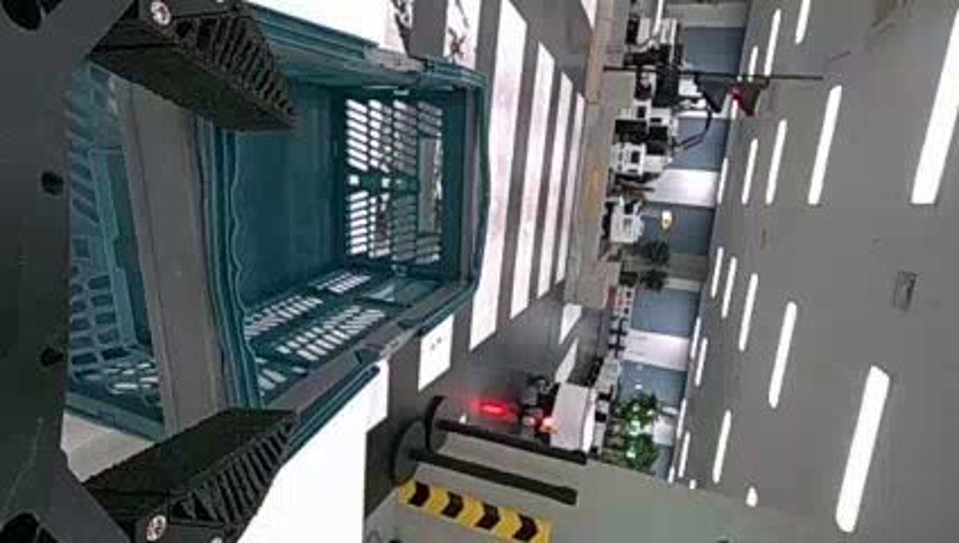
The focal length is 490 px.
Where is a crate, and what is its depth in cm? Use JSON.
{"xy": [347, 197], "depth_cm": 49.1}
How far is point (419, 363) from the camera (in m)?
2.580
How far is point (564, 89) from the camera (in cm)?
483.8
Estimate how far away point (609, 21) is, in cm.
583.9
